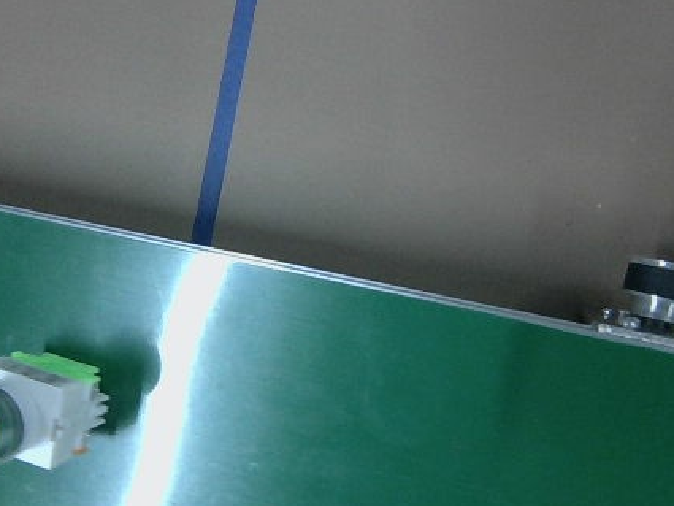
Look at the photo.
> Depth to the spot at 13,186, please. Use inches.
From the viewpoint of this photo, the spot at 13,186 is 14.3 inches away.
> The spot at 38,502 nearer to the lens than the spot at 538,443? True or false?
false
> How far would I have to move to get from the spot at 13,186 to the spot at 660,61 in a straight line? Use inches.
Measured in 3D, the distance from the spot at 13,186 to the spot at 660,61 is 12.0 inches.
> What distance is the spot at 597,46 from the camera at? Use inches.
From the lens, the spot at 597,46 is about 12.2 inches away.
